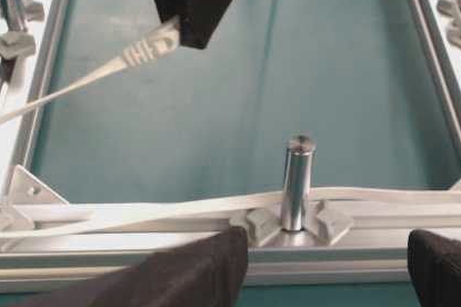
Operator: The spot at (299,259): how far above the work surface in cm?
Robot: 1.9 centimeters
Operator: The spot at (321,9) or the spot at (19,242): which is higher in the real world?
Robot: the spot at (19,242)
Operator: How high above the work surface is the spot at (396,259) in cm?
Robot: 1.6 centimeters
